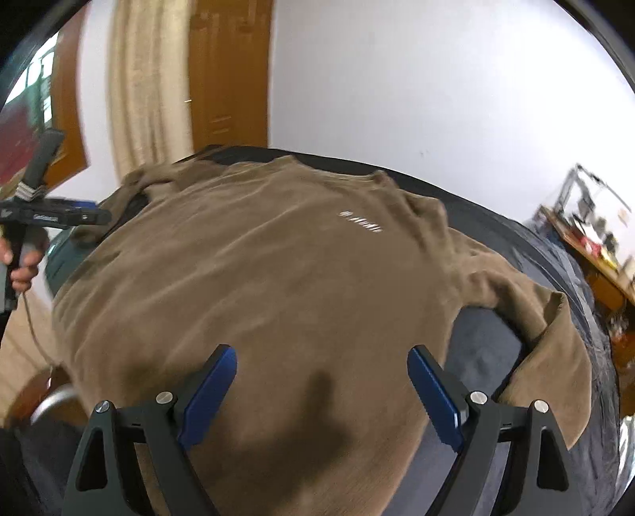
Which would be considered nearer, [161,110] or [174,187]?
[174,187]

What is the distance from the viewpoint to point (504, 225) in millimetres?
393

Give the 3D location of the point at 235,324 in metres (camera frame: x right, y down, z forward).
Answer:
(-0.074, 0.040, 0.201)

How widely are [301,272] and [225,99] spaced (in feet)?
5.317

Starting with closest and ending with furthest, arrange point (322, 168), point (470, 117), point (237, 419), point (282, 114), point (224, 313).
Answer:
1. point (237, 419)
2. point (224, 313)
3. point (322, 168)
4. point (470, 117)
5. point (282, 114)

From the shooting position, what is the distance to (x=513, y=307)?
0.229 metres

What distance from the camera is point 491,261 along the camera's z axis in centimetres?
28.4

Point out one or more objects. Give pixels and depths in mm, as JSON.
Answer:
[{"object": "sweater", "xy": [298, 270], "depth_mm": 254}]

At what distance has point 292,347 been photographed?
192 millimetres

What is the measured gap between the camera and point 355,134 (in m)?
1.474

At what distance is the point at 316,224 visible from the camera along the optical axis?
316mm

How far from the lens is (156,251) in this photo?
256mm

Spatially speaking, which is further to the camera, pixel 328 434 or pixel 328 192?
pixel 328 192

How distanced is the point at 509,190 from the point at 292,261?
5.532ft

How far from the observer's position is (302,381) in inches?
6.70

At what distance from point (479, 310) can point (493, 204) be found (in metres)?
1.560

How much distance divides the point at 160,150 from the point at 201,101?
46.9 centimetres

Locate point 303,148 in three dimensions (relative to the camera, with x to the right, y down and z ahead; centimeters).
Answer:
(-13.1, -98.9, 170.1)
